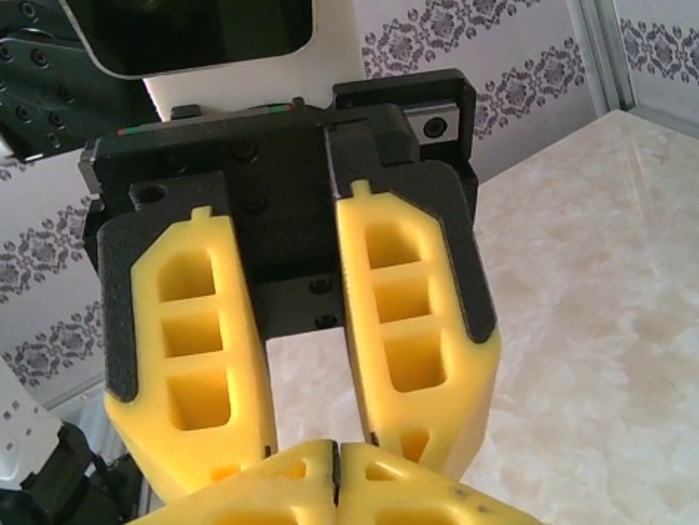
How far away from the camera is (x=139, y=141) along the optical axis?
131mm

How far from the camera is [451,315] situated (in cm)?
11.0

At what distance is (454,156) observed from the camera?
160 mm

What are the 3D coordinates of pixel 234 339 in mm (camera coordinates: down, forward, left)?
(14, 107, 21)

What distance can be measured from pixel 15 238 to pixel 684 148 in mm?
820

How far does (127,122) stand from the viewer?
0.21m

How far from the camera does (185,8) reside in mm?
107

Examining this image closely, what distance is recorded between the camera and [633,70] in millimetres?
764

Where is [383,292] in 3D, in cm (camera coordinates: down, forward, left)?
(0.6, 11.3, -0.7)

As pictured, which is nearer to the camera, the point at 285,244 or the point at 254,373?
the point at 254,373

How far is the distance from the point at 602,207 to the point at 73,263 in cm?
66.5

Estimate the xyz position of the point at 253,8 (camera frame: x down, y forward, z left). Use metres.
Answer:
(-0.048, 0.109, 0.018)

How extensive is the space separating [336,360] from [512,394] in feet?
0.68

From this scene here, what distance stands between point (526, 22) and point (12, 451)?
2.439 ft

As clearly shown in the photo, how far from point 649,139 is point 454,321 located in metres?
0.69

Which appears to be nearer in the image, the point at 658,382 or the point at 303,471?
the point at 303,471

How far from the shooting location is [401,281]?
0.370 feet

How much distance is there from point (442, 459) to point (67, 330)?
2.730ft

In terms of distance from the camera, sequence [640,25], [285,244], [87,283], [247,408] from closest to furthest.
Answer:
[247,408] → [285,244] → [640,25] → [87,283]

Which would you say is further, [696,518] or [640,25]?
[640,25]

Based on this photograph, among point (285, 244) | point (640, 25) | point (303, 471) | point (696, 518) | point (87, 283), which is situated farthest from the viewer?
point (87, 283)

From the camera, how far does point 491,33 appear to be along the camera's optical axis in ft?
2.46

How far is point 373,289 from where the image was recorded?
11.2 cm
